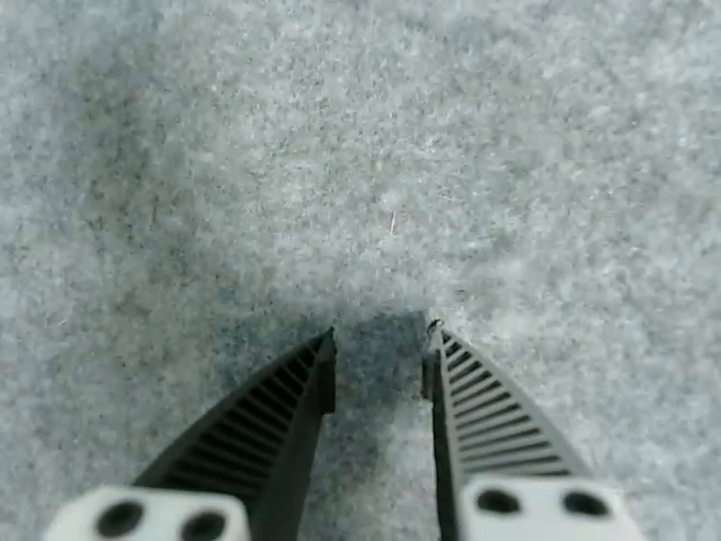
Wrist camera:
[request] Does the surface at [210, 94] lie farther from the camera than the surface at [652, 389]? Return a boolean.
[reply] true
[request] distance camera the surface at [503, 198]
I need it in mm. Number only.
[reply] 151
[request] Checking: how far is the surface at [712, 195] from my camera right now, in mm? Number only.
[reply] 141
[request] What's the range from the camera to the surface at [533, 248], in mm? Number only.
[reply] 149
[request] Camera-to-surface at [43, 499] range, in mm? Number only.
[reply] 170
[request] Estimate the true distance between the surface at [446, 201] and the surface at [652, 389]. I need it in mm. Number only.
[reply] 78
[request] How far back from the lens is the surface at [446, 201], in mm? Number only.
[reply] 153
